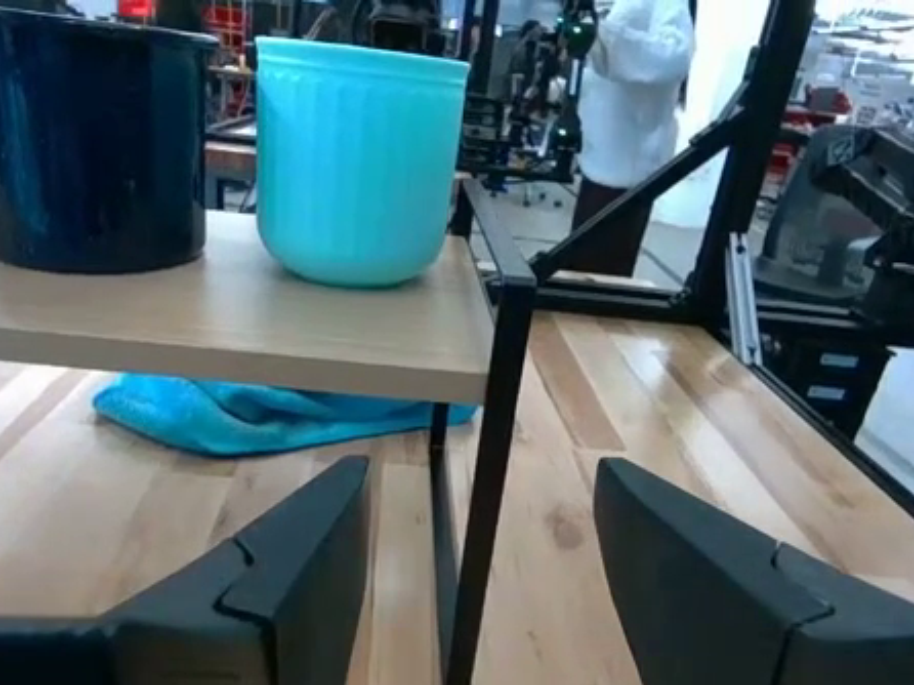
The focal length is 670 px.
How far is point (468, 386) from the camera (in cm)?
21.7
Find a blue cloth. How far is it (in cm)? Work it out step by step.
Position in the image: (222, 419)
Opposite edges: (94, 405), (375, 434)
Apparent size = sqrt((375 - 94)**2 + (434 - 405)**2) = 282 px
Real size ~ 19.0 cm
Depth = focal length * real size / apparent size = 670 * 19.0 / 282 = 45.1 cm
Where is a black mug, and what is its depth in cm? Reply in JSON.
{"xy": [82, 103], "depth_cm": 23.5}
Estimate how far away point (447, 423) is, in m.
0.49
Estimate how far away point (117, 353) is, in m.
0.21
